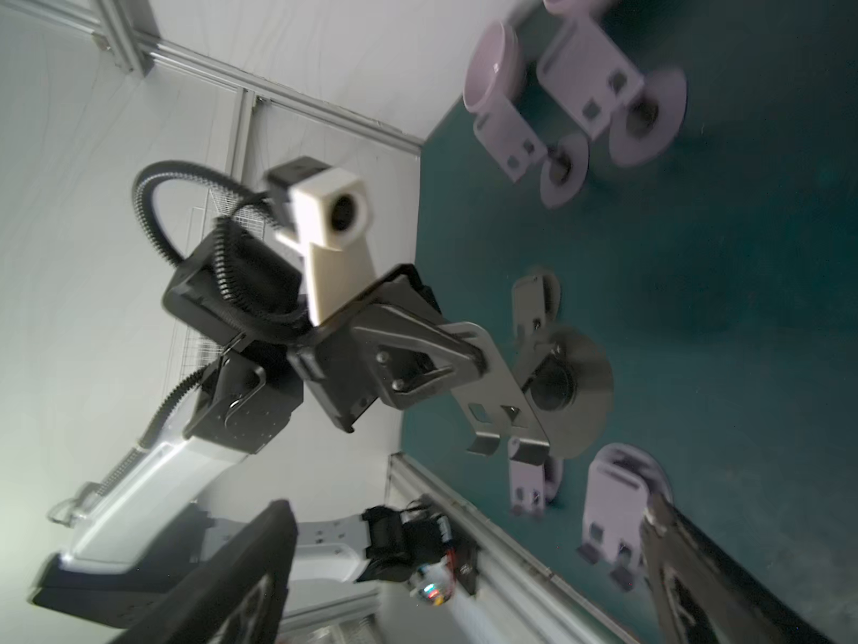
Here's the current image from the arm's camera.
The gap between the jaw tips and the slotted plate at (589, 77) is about 35 cm.
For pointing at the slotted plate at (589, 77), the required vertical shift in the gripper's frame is up.
